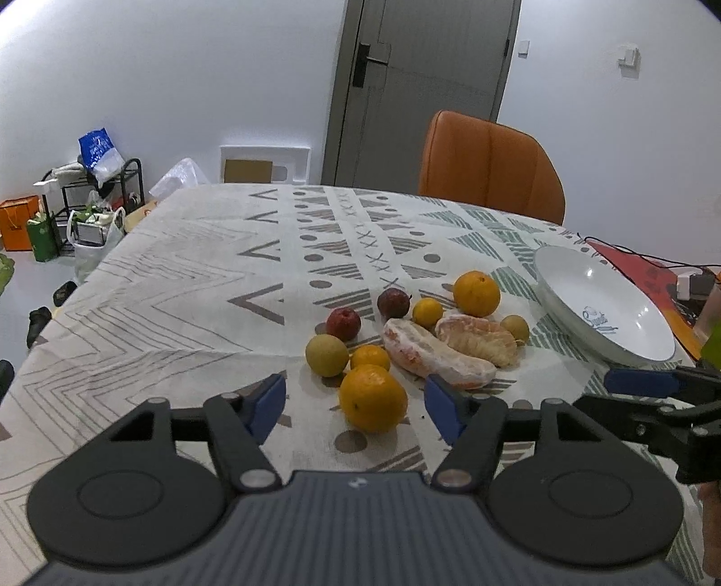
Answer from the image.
1. Could you tell me whether the large orange at (372, 396) would fit into a gap 2 cm wide?
No.
2. The small green-yellow fruit at (514, 328) from the table at (188, 289), distance, in centimeters? Roughly is fine.
27
3. Depth check: which is nearer the camera, the large orange at (372, 396) or the table at (188, 289)?
large orange
4. Estimate how far from the lens the yellow-green round fruit at (326, 355) is. Answer in centimeters. Roughly is fine.
20
5. Can you see whether the orange chair at (490, 167) or the purple-brown fruit at (394, 304) is farther from the camera?
orange chair
6. I need the actual distance from the purple-brown fruit at (394, 304) to the large orange at (372, 396), not the on-screen one. Answer in centimeters. Roughly is fine.
10
